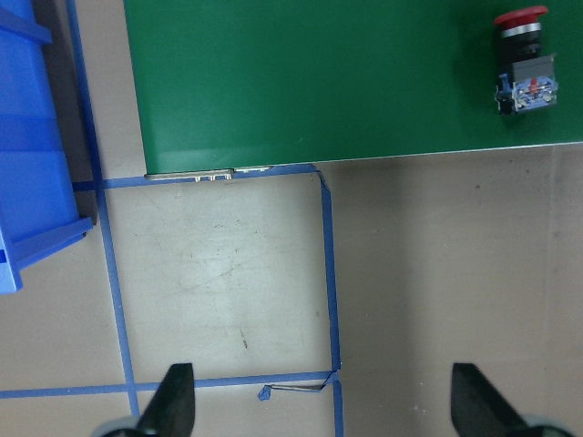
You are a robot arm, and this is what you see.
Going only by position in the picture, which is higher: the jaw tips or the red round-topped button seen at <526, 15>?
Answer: the red round-topped button seen at <526, 15>
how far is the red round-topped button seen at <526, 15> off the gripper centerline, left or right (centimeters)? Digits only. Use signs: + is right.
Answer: 16.7
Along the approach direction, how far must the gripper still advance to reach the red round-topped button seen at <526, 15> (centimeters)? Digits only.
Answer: 19.1
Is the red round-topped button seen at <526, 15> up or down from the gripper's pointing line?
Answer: up
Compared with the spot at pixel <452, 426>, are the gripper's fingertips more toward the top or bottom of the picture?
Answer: top
